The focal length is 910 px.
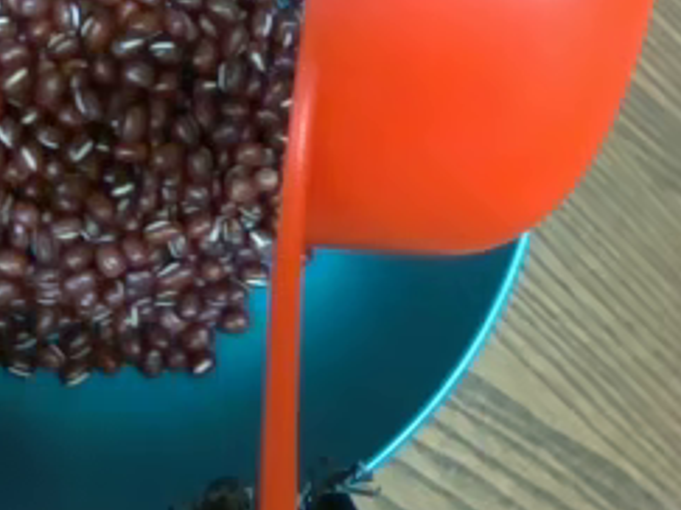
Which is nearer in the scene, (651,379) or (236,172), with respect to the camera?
(236,172)

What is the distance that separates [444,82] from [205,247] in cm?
11.9

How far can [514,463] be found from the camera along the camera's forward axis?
286 millimetres

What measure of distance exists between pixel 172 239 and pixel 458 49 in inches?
4.70

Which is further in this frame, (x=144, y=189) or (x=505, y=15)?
(x=144, y=189)

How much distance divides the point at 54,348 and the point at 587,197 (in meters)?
0.172

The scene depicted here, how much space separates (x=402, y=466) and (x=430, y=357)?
0.367 ft

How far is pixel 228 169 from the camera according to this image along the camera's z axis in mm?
202

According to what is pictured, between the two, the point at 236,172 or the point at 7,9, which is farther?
the point at 236,172

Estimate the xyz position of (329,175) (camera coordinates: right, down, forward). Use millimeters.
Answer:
(-1, -9, 96)

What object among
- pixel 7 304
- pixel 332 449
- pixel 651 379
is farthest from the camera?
pixel 651 379

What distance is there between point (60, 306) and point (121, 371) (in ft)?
0.068

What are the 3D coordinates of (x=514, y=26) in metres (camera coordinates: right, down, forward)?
(0.017, -0.023, 0.090)

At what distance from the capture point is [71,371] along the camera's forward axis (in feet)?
0.649

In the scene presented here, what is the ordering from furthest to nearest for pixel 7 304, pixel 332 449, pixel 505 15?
pixel 7 304 → pixel 332 449 → pixel 505 15

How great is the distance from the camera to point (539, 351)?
287 millimetres

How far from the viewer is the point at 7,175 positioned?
18.0 centimetres

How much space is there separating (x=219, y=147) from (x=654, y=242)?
0.164 m

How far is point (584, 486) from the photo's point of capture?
0.965 feet

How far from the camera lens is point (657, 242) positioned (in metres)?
0.300

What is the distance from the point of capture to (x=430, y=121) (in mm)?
93

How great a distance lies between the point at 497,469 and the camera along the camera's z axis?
28.4cm

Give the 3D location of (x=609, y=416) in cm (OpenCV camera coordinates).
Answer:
(8.5, 5.1, 29.6)
